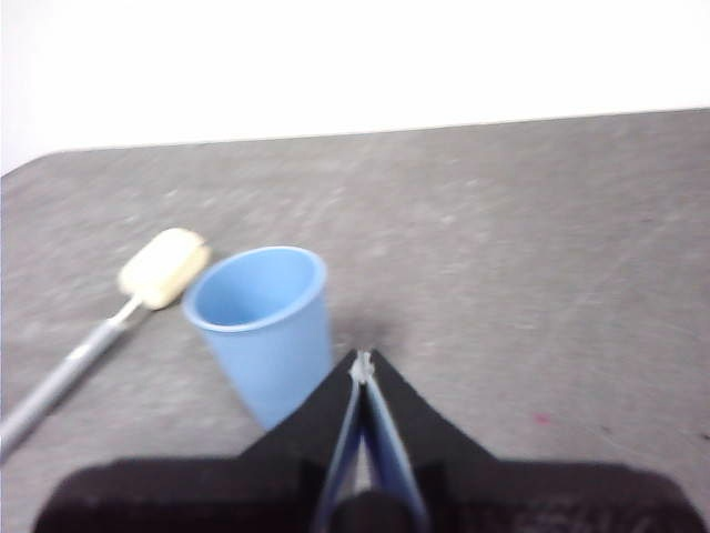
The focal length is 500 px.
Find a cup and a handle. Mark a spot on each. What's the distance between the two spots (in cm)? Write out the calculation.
Cup: at (255, 305), depth ≈ 34.6 cm
Handle: at (36, 405), depth ≈ 37.3 cm
Offset in the image plane ≈ 18.5 cm
Depth offset = 37.3 - 34.6 = 2.7 cm
Total distance = √(offset in the image plane² + depth offset²) = √(18.5² + 2.7²) = 18.7 cm
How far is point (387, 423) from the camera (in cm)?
9.2
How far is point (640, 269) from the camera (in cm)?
41.1
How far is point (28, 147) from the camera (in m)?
0.967
